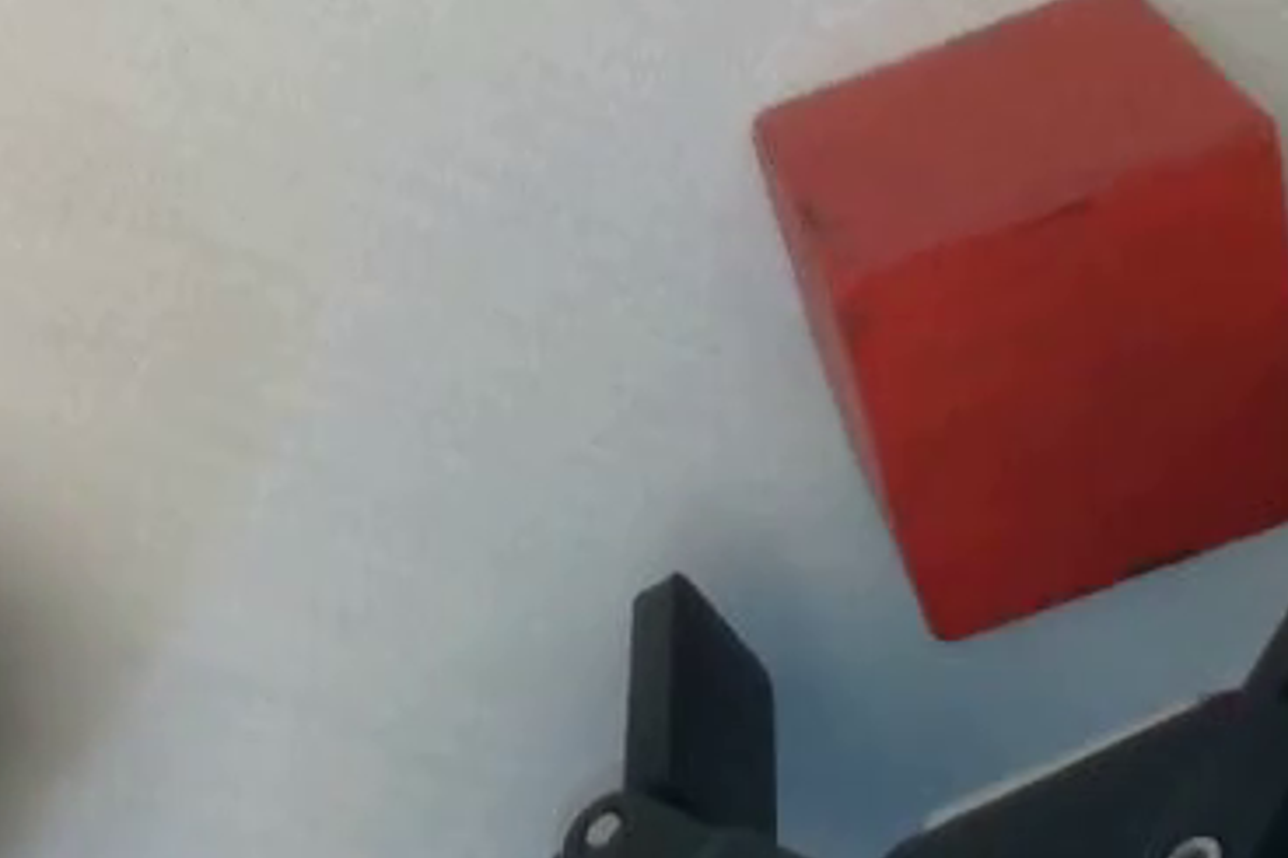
Input: Set the gripper width for the cube: how wide is it, in centimetres?
Output: About 5 cm
Input: Where along the depth axis is the cube, counting from the camera, in centimetres?
Output: About 22 cm
